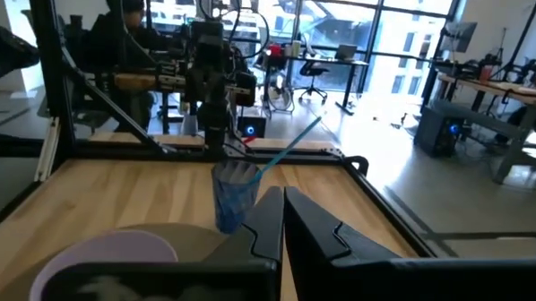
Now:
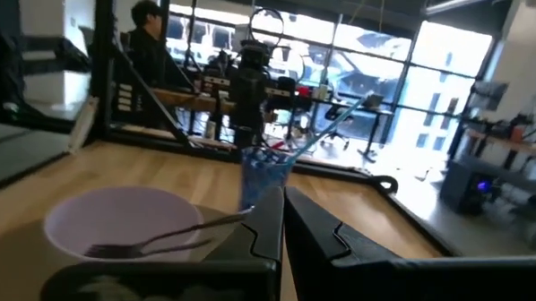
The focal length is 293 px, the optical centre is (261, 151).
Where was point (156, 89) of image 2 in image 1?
[121, 74]
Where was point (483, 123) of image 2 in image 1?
[454, 65]
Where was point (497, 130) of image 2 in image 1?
[467, 71]
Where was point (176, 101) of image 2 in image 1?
[143, 87]
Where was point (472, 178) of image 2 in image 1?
[444, 122]
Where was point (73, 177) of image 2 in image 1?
[49, 213]
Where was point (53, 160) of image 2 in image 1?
[25, 195]
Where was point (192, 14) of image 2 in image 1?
out of view
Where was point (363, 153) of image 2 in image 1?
[341, 106]
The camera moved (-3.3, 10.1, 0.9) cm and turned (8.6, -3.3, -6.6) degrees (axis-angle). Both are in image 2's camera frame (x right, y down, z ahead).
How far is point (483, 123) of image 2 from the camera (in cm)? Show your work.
Match in image 1: (454, 65)
Lens distortion: small
With the camera's turn undone = (454, 65) rotated by (-8.6, 3.3, 6.6) degrees = (480, 132)
Disparity in y = 132 − 123 = 9 px, too small to triangulate
Depth by eye ≈ 349.3 cm
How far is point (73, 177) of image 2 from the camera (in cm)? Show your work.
Match in image 1: (49, 213)
Lens distortion: small
With the camera's turn undone = (49, 213) rotated by (-8.6, 3.3, 6.6) degrees = (58, 233)
Disparity in y = 233 − 177 = 56 px
Pixels from centre = 233 − 151 = 82 px
Depth = (focal length × move down − pixels from centre × move ahead) / disparity = (293 × 10.1 − 82 × 0.9) / 56 = (2959.3 − 73.8) / 56 = 2885.5 / 56 = 51.5 cm
